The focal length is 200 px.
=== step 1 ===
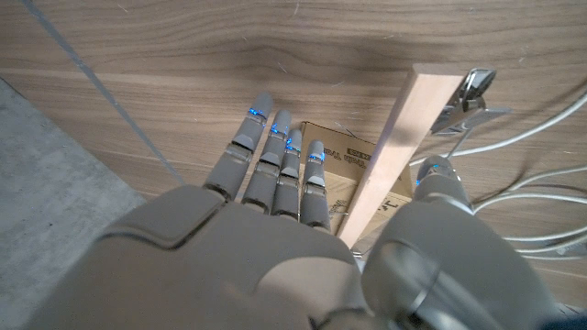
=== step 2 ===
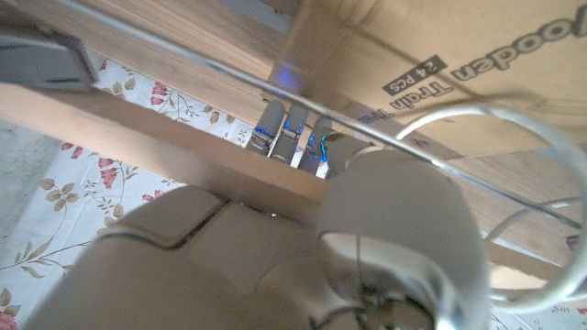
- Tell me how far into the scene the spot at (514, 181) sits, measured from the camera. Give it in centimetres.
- Around 26.4 centimeters
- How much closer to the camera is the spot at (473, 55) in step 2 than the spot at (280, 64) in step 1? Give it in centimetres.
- 13.3 centimeters
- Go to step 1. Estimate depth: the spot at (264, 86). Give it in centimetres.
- Around 24.1 centimeters
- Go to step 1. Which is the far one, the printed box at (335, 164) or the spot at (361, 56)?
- The printed box at (335, 164)
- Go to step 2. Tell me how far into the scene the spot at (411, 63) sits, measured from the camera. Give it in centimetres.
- Around 9.8 centimeters
